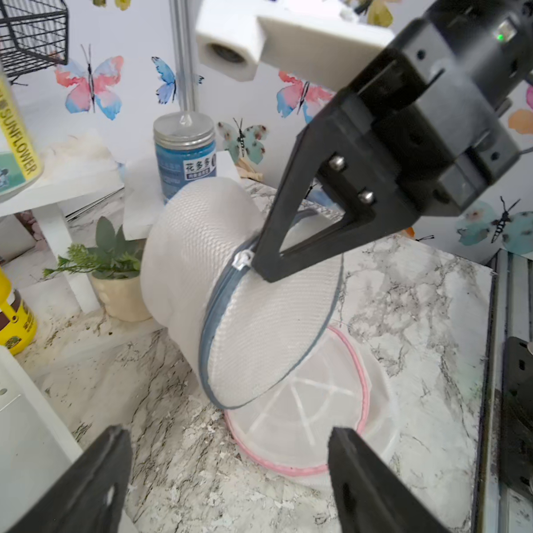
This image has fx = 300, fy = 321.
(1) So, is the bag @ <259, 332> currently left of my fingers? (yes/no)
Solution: no
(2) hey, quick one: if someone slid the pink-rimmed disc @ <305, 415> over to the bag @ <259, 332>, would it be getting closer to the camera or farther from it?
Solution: closer
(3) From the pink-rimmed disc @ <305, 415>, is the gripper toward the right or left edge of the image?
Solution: left
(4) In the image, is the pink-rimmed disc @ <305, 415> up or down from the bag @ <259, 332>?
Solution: down
